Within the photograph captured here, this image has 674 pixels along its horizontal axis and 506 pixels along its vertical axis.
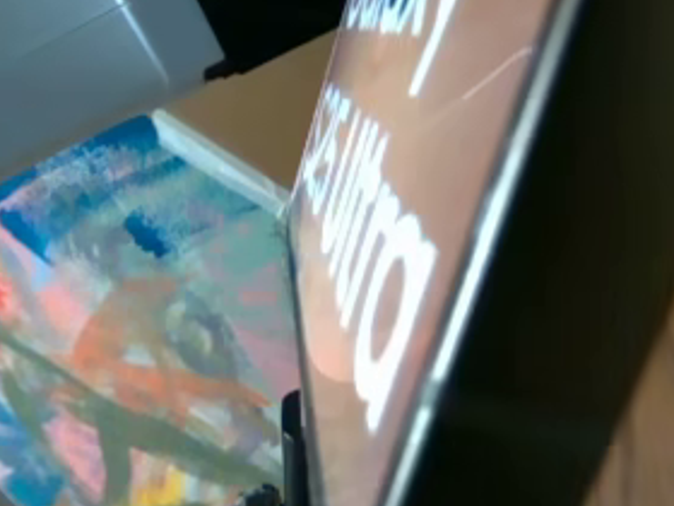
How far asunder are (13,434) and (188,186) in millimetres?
570

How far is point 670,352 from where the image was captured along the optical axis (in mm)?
472

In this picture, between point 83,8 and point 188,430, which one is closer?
point 83,8

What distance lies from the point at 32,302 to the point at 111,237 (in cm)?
17.2

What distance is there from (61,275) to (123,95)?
81.6 centimetres

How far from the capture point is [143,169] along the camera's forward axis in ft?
2.796

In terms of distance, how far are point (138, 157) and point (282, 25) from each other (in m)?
0.685

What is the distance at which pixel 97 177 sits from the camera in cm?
86.5

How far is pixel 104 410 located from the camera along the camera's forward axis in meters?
1.098

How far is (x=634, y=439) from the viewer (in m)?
0.457

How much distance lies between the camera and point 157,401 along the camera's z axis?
1.067 meters

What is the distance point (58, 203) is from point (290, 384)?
0.365 meters

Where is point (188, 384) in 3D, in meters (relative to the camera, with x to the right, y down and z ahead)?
(-0.199, 0.176, 1.038)

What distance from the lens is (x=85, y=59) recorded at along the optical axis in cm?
19.4

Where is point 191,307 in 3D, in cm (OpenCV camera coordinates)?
(-18.1, 6.7, 95.8)

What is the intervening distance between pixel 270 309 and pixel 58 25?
2.501ft

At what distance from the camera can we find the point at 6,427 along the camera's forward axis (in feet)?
3.782

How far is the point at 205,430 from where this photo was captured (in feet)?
3.570

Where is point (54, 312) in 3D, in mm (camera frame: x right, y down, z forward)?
(-369, 77, 998)
